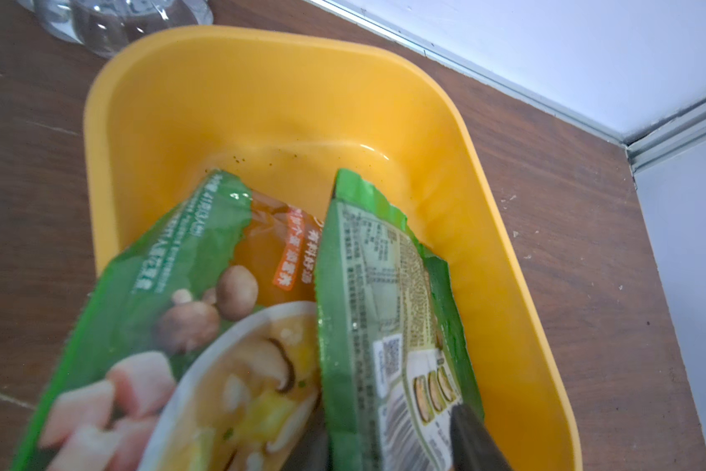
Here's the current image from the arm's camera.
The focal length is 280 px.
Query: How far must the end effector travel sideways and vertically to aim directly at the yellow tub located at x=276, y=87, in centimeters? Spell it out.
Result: Left by six centimetres / up by nine centimetres.
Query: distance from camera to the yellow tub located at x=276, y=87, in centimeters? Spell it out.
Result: Sixteen centimetres.
